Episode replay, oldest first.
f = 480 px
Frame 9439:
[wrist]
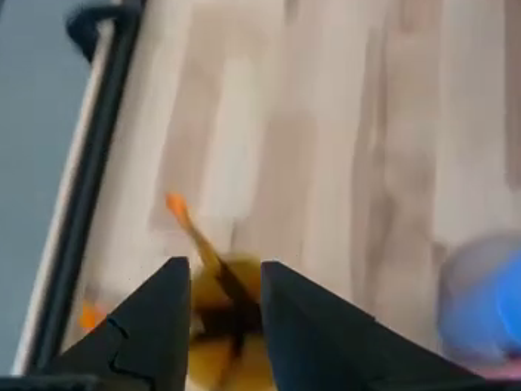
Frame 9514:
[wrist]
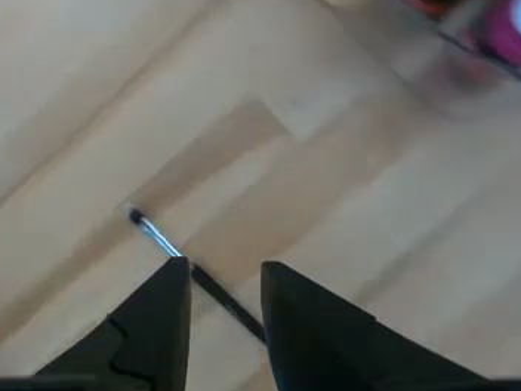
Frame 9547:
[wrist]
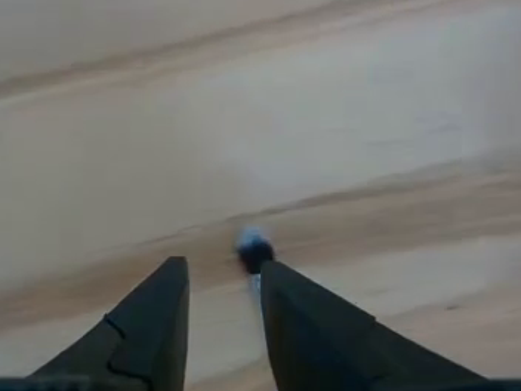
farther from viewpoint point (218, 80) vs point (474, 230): point (474, 230)
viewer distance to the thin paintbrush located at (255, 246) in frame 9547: 15.1 centimeters
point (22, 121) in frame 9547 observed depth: 13.1 centimeters
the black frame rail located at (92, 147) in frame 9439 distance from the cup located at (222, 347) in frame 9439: 23.9 centimeters
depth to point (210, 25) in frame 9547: 14.2 centimeters
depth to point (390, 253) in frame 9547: 16.3 centimeters
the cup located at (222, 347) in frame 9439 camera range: 25.9 centimeters
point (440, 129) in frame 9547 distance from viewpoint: 16.2 centimeters
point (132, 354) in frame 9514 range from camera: 6.2 centimeters
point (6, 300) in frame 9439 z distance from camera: 135.0 centimeters
